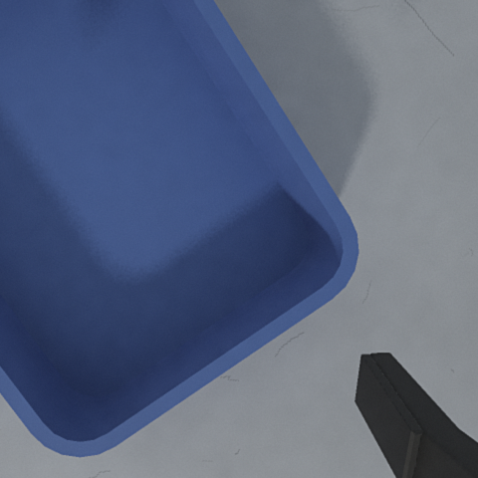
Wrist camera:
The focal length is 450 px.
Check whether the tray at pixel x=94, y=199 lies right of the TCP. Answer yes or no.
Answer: no
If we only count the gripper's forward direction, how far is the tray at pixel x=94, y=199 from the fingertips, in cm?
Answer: 8.6 cm.
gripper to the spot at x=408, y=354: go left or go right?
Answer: It's right for the spot at x=408, y=354.
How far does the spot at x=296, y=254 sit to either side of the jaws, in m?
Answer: Close to 0.057 m right.
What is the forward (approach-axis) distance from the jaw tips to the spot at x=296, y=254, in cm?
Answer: Roughly 8.5 cm ahead of the tips.
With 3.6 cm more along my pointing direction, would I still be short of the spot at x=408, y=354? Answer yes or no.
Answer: yes
